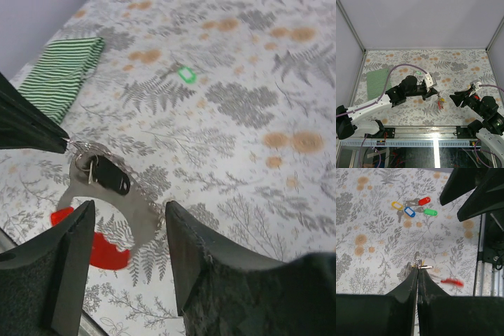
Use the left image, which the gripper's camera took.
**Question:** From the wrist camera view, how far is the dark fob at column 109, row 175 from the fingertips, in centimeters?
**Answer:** 8.5 cm.

